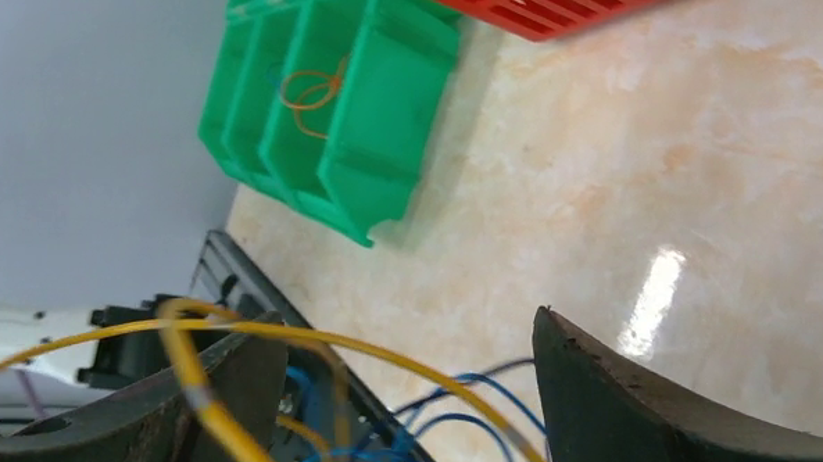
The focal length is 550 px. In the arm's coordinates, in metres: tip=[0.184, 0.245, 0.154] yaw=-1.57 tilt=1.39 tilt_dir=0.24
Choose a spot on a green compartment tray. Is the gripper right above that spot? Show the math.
Green compartment tray: at (303, 11)
Going straight down, the gripper lands at: (670, 378)
Error right in the picture ≈ -0.204 m
Error up in the picture ≈ 0.310 m
Picture right, in the arm's axes = (cos(yaw), sin(yaw)) = (cos(-1.57), sin(-1.57)) = (0.001, -1.000)
Picture up, in the arm's axes = (-sin(yaw), cos(yaw)) = (1.000, 0.001)
Move = error right × picture right + error up × picture up = -0.204 × (0.001, -1.000) + 0.310 × (1.000, 0.001) = (0.310, 0.204) m
Target = tip + move = (0.184, 0.245) + (0.310, 0.204) = (0.494, 0.449) m
Distance to move = √(0.310² + 0.204²) = 0.371 m
Lined up (within 0.02 m)? 0.371 ≥ 0.02, so no
